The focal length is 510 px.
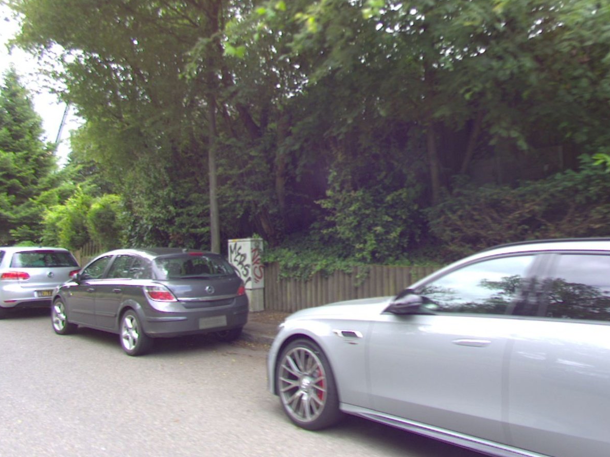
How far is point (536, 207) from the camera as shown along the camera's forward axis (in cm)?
702

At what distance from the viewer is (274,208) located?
37.3 ft

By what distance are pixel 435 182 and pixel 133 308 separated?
526cm

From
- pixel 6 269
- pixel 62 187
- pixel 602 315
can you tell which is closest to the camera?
pixel 602 315

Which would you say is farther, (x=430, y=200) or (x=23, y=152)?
(x=23, y=152)

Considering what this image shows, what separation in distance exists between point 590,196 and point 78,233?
53.8ft

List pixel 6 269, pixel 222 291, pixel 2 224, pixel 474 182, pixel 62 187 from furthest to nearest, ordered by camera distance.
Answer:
pixel 62 187, pixel 2 224, pixel 6 269, pixel 474 182, pixel 222 291

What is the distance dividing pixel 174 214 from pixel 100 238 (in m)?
4.56

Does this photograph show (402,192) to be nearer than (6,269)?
Yes

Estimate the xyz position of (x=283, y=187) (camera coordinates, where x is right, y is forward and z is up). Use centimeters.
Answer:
(-42, 1099, 83)

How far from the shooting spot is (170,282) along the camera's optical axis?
23.0 feet

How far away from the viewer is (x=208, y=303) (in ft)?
23.8

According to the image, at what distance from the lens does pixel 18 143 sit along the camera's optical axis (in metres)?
26.0

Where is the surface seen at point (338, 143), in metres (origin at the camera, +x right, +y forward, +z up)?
(0.73, 10.86, 1.74)

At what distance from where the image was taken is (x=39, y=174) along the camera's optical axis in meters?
26.5

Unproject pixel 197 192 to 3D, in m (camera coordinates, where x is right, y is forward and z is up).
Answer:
(-2.64, 13.14, 0.88)

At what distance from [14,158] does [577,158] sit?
24.9 m

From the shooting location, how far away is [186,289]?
7.12 metres

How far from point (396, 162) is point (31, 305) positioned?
7926 millimetres

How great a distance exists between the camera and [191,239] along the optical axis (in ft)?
42.7

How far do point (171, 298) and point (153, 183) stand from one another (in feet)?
21.2

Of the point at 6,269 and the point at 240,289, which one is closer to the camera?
the point at 240,289

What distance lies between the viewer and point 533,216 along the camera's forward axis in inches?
261
